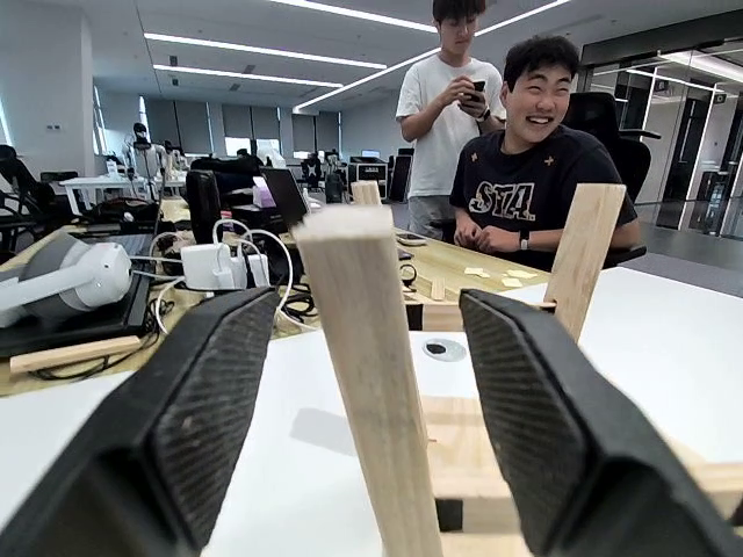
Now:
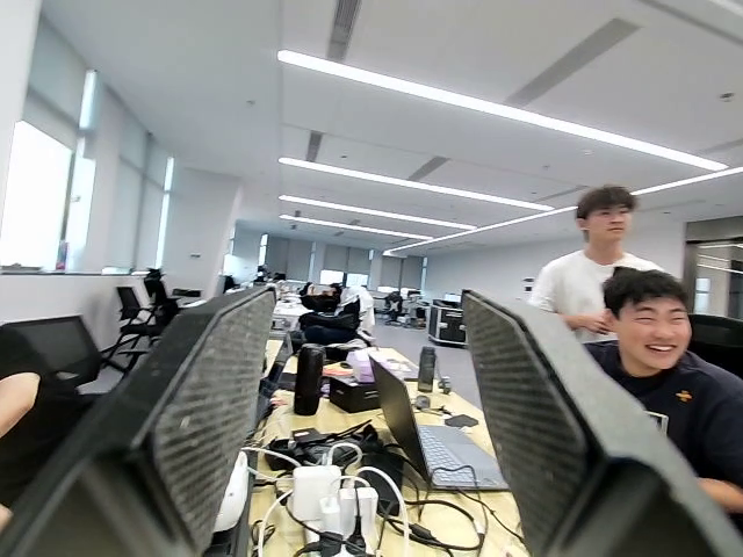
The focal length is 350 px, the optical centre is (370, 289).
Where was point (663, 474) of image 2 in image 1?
on the gripper
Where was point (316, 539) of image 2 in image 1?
[211, 295]
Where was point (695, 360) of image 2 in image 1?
[563, 129]
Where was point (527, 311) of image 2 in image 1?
moved
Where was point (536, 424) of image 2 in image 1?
on the gripper
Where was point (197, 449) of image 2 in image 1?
on the gripper
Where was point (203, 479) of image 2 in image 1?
on the gripper
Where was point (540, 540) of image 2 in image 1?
on the gripper
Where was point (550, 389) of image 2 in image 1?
on the gripper
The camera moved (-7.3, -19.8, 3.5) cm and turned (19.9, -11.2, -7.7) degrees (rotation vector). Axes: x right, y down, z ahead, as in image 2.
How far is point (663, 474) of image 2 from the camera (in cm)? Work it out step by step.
In image 1: it moves with the camera, so can't triangulate
Depth: about 4.5 cm
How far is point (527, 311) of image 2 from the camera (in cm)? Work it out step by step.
In image 1: it moved, so can't triangulate
Depth: about 7.4 cm
